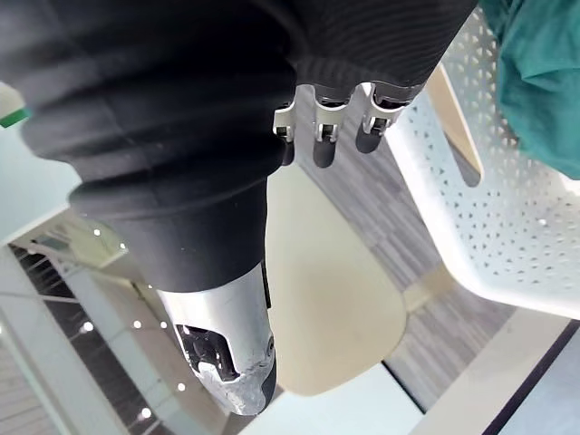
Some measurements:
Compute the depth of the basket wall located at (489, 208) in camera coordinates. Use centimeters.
The basket wall located at (489, 208) sits about 21.7 cm away.
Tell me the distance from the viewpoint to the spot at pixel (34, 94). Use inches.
It's roughly 1.8 in from the lens.
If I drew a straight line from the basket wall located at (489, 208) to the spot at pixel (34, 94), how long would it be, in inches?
10.5 in
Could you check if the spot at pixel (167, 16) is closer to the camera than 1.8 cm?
No
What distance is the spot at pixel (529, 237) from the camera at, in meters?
Maybe 0.221 m.
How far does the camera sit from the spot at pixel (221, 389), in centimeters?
Looks like 8.0 cm.
